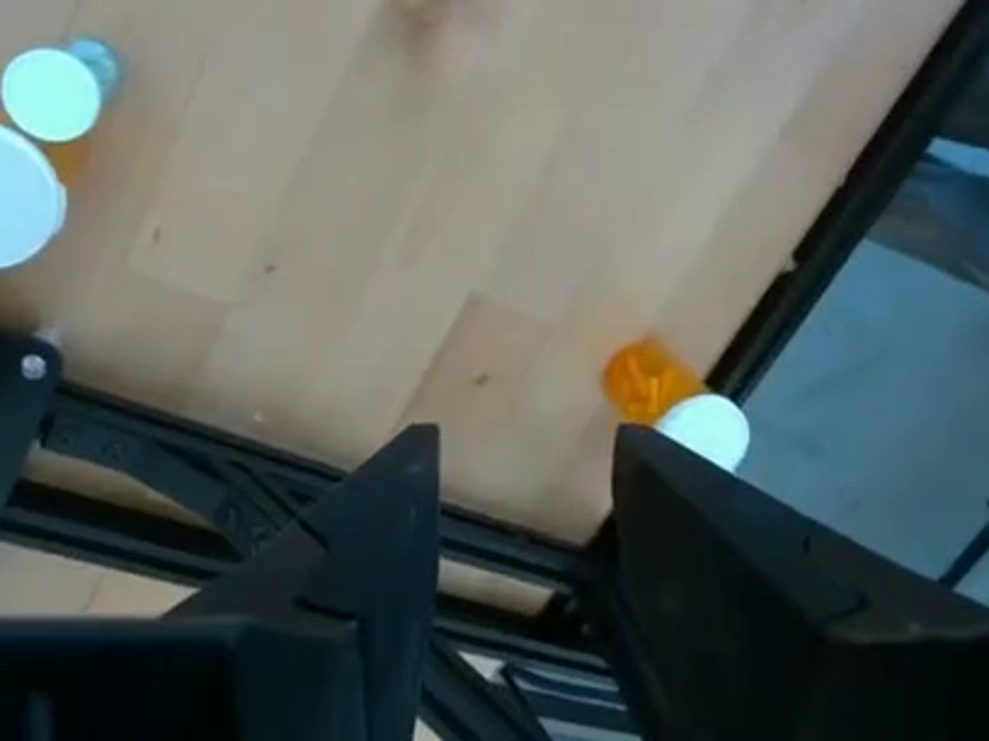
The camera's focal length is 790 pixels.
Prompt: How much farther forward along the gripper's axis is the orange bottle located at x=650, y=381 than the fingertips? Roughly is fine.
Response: 25 centimeters.

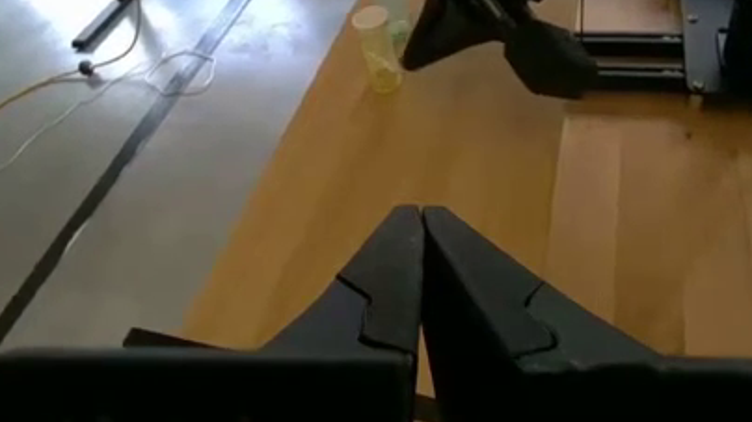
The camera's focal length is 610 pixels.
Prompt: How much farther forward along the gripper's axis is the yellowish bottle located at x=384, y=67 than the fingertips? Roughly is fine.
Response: 36 centimeters.

